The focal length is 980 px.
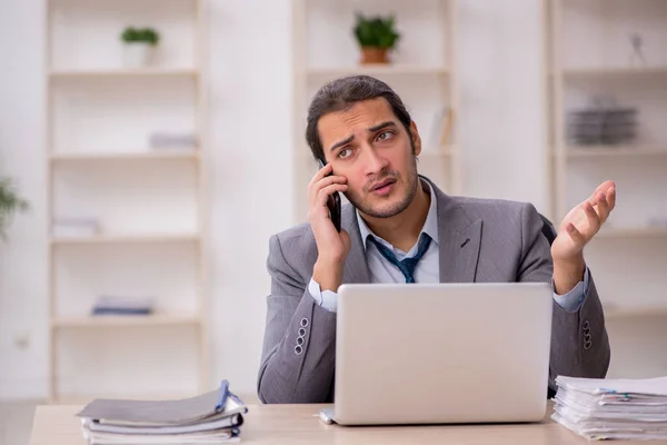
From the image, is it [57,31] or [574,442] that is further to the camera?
[57,31]

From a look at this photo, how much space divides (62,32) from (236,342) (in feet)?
6.28

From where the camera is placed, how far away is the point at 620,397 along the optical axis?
1.60 metres

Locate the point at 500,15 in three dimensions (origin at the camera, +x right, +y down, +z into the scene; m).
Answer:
(0.93, -1.15, 5.45)

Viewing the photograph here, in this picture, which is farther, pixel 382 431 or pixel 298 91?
pixel 298 91

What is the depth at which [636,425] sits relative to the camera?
1.60 meters

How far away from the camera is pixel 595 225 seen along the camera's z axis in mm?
1839

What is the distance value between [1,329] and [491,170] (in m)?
2.80

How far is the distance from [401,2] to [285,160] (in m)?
1.08

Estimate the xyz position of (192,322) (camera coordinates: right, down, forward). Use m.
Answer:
(-0.73, 0.52, 5.09)

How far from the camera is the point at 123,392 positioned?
5.28m

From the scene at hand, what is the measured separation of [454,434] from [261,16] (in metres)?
4.06

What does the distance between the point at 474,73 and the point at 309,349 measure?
369 cm

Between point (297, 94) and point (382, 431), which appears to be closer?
point (382, 431)

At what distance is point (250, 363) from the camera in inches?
211

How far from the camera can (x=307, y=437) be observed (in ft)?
5.26

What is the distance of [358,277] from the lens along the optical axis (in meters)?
2.28

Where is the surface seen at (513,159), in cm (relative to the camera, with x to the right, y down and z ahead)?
(100, -35, 546)

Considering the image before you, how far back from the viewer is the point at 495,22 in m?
5.45

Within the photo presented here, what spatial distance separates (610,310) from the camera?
5176 mm

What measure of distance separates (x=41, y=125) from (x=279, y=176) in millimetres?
1306
